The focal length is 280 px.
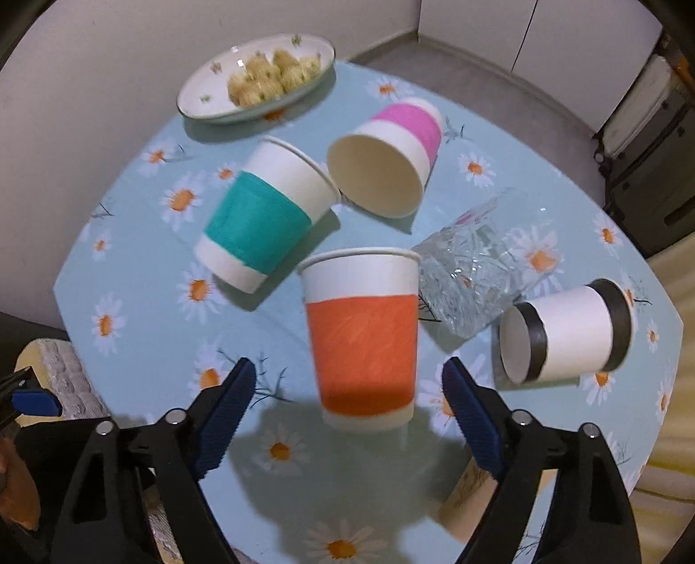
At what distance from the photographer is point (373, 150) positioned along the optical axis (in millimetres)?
158

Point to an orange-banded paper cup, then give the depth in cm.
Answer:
[364,336], 12.7 cm

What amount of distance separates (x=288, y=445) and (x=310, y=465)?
2.2 cm

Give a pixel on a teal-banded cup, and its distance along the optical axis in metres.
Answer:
(265, 221), 0.159 metres

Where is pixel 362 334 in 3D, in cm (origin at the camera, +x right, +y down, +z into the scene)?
(0.7, 2.4, 12.7)

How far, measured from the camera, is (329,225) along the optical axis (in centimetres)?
21.7

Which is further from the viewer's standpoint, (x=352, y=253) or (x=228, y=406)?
(x=352, y=253)

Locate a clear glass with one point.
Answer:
(473, 280)

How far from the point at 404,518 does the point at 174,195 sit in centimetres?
36.6

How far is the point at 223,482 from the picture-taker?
161 mm

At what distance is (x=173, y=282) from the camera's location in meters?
0.21

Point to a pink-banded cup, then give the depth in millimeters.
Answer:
(389, 159), 158 millimeters

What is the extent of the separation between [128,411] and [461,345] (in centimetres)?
30.3

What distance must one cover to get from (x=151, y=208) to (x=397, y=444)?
0.32 m

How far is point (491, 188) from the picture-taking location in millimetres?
222

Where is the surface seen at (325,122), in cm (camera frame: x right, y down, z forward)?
(-2.3, -16.6, 25.2)

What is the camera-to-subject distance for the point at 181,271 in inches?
8.37

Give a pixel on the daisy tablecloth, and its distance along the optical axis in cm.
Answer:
[140, 262], 21.9 cm

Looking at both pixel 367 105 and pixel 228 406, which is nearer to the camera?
pixel 228 406

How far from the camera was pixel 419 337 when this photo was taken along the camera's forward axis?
0.19 m

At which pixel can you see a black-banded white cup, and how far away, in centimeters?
[568, 331], 12.6 centimeters

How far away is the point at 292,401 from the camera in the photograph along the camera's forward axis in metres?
0.18

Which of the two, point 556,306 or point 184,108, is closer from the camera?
point 556,306
